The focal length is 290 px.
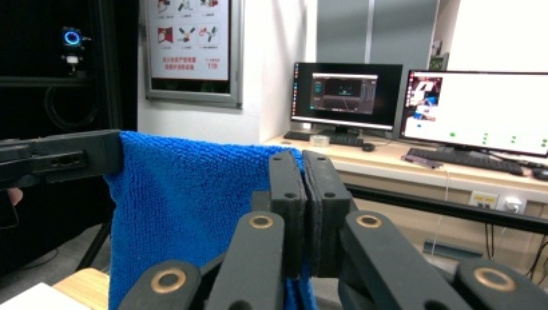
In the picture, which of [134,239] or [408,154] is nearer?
[134,239]

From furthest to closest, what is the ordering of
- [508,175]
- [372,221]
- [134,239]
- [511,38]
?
[511,38] → [508,175] → [134,239] → [372,221]

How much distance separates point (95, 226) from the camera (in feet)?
6.219

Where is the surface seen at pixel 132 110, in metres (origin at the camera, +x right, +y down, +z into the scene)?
(-0.741, -0.236, 1.515)

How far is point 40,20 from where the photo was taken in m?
1.232

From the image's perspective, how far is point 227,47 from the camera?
1.424 metres

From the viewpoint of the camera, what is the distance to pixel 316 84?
1.733 m

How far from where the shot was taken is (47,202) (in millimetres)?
1476

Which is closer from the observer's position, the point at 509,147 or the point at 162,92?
the point at 509,147

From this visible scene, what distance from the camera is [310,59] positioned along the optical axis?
188.1 cm

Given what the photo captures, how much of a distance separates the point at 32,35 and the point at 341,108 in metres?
1.519

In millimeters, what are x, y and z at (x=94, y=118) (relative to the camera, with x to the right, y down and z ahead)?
(-929, -190, 1484)

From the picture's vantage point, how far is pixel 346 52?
178.8cm

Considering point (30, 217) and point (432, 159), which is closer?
point (432, 159)

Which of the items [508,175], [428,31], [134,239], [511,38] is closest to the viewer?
[134,239]

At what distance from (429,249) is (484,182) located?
1.210ft

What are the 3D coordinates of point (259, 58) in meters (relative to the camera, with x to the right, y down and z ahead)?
(-0.066, -0.461, 1.382)

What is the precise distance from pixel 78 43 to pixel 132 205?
1513 mm

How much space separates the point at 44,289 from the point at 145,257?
0.624m

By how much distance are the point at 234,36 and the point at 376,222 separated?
1465mm

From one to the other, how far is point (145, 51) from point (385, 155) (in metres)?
1.398

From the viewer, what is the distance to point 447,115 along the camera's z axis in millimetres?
1435

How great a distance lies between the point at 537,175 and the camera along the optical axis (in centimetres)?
113.3
